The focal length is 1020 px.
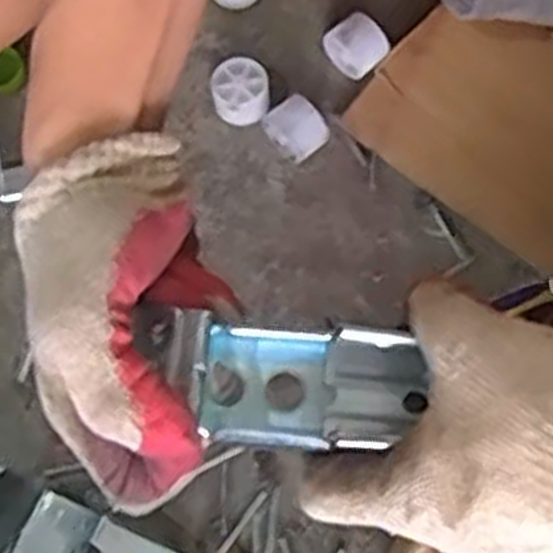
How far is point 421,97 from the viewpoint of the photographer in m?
0.613

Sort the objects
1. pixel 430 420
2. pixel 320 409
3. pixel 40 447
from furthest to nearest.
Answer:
pixel 40 447 > pixel 320 409 > pixel 430 420

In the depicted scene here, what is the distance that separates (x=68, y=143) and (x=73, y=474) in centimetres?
23.2

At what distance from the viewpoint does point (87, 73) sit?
0.379 metres

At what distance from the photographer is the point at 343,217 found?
1.970 feet

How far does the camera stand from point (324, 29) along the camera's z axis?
64.1 cm

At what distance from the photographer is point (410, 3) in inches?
25.53

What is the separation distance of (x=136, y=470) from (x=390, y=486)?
9.4 centimetres

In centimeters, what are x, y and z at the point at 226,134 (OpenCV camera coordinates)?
(-3.1, -8.8, 62.2)

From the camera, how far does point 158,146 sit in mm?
396

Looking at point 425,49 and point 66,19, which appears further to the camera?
point 425,49

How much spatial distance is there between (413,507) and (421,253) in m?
0.246

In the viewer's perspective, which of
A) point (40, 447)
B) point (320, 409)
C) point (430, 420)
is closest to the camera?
point (430, 420)

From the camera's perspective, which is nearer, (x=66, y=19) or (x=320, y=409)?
(x=66, y=19)

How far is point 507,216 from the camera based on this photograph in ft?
1.922

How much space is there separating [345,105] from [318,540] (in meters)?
0.251

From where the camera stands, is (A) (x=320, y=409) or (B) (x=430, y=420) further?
(A) (x=320, y=409)

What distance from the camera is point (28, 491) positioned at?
0.561 metres

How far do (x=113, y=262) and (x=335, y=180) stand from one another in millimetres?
274

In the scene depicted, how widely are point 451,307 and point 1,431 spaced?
30.2cm

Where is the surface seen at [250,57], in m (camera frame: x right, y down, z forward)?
(-0.016, -0.134, 0.614)

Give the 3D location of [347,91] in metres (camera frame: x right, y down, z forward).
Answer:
(0.044, -0.115, 0.624)

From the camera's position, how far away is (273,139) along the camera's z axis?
1.973 ft
